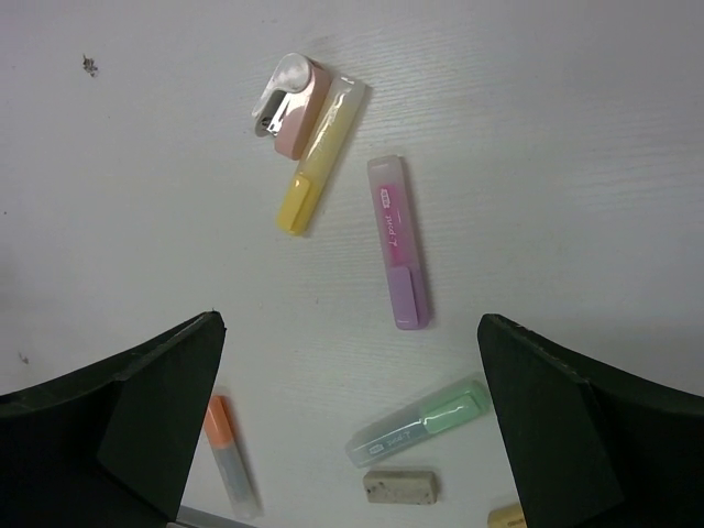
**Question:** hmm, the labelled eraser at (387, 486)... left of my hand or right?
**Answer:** right

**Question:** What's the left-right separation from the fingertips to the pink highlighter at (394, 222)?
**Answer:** right by 2.9 cm

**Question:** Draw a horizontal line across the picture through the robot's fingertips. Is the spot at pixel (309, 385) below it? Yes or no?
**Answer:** yes

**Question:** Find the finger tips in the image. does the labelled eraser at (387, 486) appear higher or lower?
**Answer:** lower

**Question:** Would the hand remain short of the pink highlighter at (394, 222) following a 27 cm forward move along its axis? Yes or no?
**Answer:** no

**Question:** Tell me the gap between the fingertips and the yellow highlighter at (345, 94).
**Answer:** 19.1 cm

